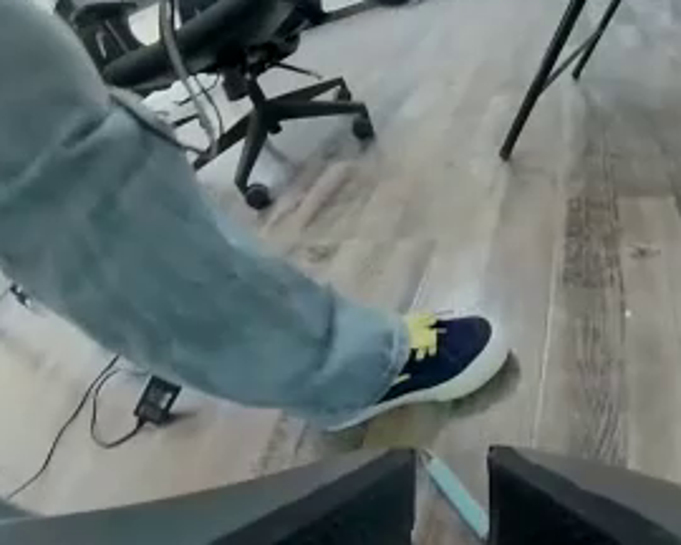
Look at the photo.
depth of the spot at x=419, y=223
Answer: The camera is separated from the spot at x=419, y=223 by 692 millimetres.
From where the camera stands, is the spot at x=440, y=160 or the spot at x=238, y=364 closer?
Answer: Comparing how far the spot at x=440, y=160 and the spot at x=238, y=364 are from the camera, the nearer is the spot at x=238, y=364.
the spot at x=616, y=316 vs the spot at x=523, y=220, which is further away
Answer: Comparing the spot at x=616, y=316 with the spot at x=523, y=220, the object at greater depth is the spot at x=523, y=220.
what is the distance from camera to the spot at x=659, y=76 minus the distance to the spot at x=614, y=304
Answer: The front-to-back separation from the spot at x=614, y=304 back to the spot at x=659, y=76 is 280 millimetres.
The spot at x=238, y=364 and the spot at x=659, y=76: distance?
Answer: A straight line from the spot at x=238, y=364 to the spot at x=659, y=76 would be 1105 millimetres long.
